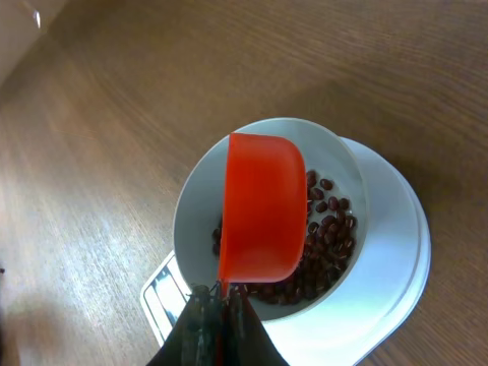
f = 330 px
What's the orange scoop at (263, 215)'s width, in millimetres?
around 25 millimetres
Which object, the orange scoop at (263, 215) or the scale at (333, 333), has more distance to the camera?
the scale
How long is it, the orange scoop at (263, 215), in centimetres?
around 4.8 centimetres
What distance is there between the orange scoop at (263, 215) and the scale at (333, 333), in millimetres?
around 129 millimetres
